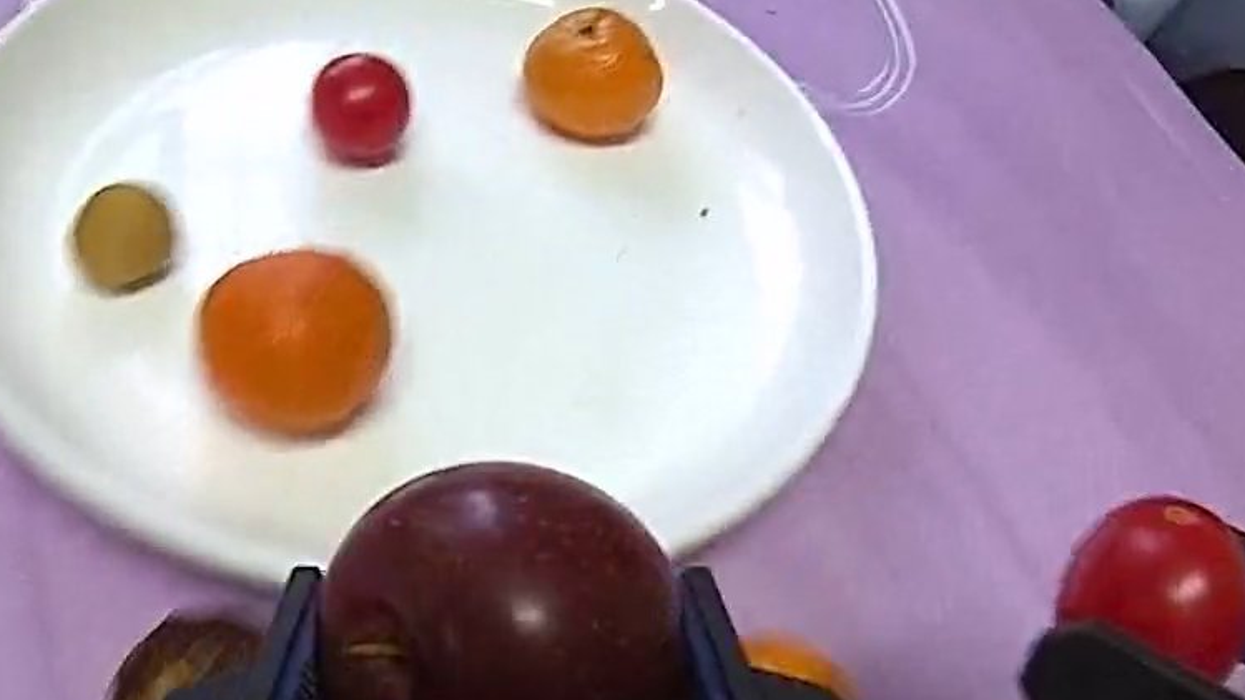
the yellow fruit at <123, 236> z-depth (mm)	238
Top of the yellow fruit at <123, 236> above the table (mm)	25
